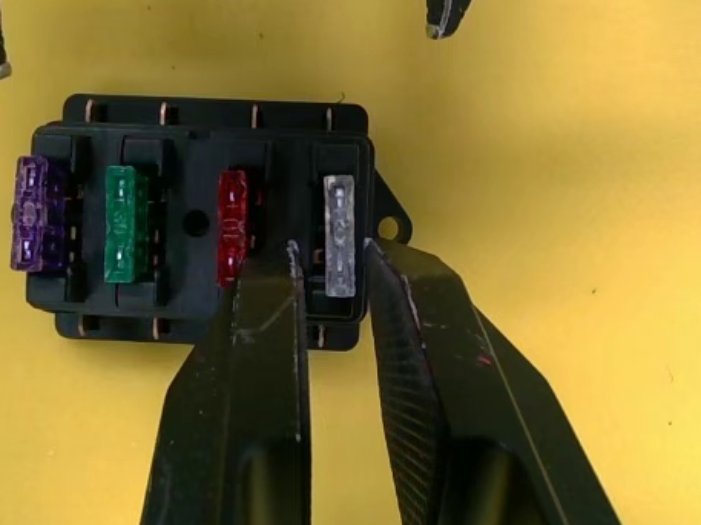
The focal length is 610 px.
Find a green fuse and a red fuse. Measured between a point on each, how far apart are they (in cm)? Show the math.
Green fuse: at (128, 209), depth: about 11.2 cm
Red fuse: at (233, 183), depth: about 11.1 cm
Gap in the image plane: about 2.0 cm
Depth gap = 11.2 - 11.1 = 0.1 cm
Straight-line distance = sqrt(gap in the image plane^2 + depth gap^2) = sqrt(2.0^2 + 0.1^2) = 2.0 cm
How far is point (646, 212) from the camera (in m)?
0.13
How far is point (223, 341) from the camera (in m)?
0.07
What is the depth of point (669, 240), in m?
0.13
